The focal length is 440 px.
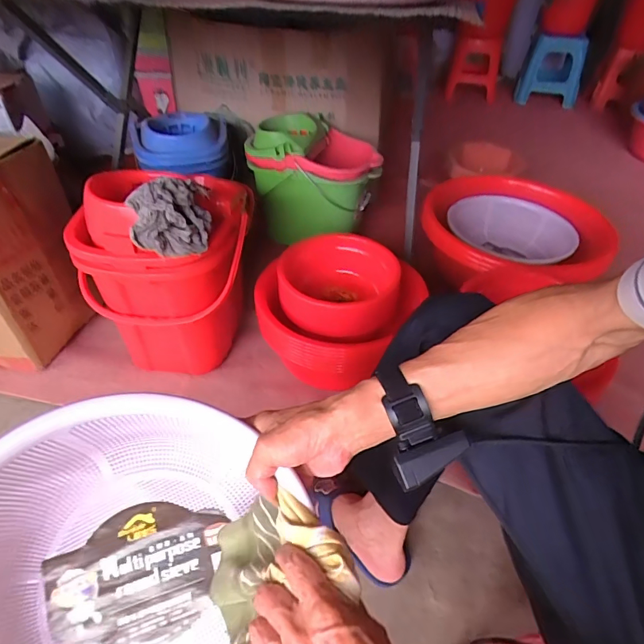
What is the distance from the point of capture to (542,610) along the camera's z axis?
1.255 ft

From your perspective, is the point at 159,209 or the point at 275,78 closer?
the point at 159,209

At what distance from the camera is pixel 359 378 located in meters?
0.820

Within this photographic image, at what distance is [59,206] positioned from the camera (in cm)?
93.8

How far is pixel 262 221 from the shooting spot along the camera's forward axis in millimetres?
1292

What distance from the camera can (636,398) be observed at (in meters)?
0.914

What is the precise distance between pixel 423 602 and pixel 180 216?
709mm

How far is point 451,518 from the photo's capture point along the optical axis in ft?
2.523

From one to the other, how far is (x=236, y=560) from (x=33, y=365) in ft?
2.507

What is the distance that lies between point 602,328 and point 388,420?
188mm

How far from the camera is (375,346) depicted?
2.637 feet

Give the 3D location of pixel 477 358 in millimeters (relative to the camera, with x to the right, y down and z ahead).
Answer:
(132, 31, 379)

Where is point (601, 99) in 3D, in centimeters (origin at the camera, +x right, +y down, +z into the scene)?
(146.8, -117.2, 233.6)

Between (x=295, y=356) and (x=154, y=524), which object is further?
(x=295, y=356)

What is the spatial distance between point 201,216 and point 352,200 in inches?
27.18

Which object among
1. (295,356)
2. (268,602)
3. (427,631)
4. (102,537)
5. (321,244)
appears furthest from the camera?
(321,244)

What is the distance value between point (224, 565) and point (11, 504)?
0.737 ft

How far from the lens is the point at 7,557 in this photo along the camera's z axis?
0.443m

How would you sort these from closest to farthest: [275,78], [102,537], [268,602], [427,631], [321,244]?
[268,602] < [102,537] < [427,631] < [321,244] < [275,78]

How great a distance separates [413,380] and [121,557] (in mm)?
355

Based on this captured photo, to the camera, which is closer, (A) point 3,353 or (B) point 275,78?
(A) point 3,353

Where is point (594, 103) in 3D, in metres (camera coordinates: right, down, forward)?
(1.436, -1.152, 2.343)

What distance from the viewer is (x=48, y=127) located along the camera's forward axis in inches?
62.95
